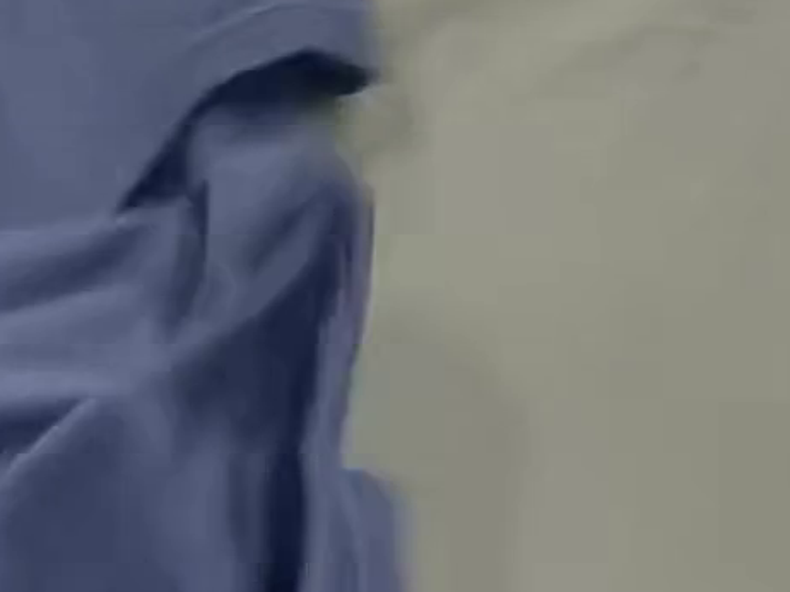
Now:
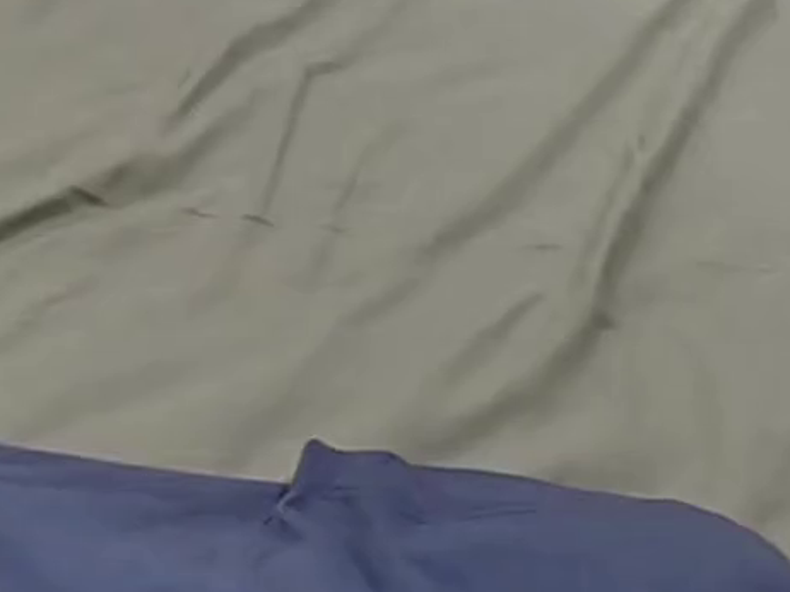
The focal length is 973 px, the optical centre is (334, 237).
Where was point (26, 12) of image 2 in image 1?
out of view
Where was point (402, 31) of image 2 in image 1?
out of view
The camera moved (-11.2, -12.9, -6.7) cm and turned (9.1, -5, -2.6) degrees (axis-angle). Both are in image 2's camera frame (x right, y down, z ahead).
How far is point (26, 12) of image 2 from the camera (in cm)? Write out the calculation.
Same point in image 1: out of view, so can't triangulate
Estimated depth ≈ 61.8 cm
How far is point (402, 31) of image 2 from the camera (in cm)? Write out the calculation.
Same point in image 1: out of view, so can't triangulate
Estimated depth ≈ 63.6 cm
